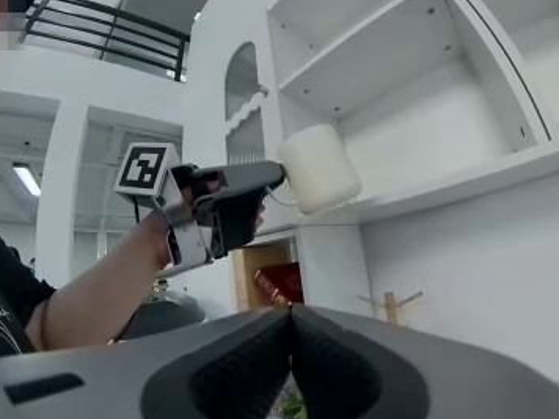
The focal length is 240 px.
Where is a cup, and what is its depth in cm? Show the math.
Position in the image: (319, 165)
Endpoints: (300, 131), (335, 208)
Size in pixels = √((335 − 300)² + (208 − 131)²) = 85 px
Real size ≈ 10.4 cm
Depth = focal length × real size ÷ size in pixels = 240 × 10.4 ÷ 85 = 29.4 cm
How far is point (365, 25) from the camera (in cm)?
37.2
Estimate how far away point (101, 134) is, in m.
1.711
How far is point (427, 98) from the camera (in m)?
0.502
